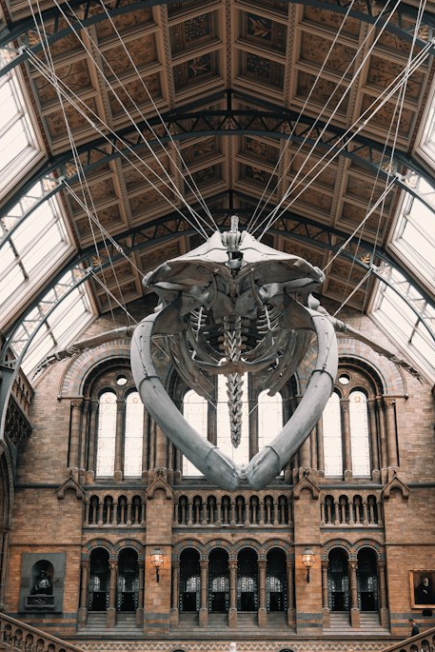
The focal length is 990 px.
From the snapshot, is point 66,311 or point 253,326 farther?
point 66,311

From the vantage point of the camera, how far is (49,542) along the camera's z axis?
34057mm

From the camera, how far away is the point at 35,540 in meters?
34.1

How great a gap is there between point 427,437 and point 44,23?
2028cm

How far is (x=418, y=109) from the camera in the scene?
84.3 feet

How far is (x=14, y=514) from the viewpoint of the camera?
34.4m

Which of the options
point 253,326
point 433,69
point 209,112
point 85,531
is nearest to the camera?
point 253,326

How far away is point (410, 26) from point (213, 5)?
17.9ft

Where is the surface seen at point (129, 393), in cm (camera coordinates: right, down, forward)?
(-324, 251, 3660)

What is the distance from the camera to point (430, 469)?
1375 inches

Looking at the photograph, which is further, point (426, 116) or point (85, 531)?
point (85, 531)

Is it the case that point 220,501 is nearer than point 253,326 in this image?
No

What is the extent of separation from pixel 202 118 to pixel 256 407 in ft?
35.8

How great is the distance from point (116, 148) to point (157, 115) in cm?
170

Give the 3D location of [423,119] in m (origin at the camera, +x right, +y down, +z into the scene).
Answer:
(5.29, -5.30, 25.90)

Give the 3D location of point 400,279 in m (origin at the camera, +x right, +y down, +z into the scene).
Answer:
(6.12, -1.55, 33.47)

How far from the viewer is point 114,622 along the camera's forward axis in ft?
109

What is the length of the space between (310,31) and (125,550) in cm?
1861

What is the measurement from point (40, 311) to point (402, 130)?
1306 centimetres

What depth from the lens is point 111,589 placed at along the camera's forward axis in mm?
33396

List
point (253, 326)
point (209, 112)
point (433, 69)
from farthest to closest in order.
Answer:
point (209, 112) > point (433, 69) > point (253, 326)

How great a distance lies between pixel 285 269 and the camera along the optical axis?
12604mm

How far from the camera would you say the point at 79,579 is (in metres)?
33.5
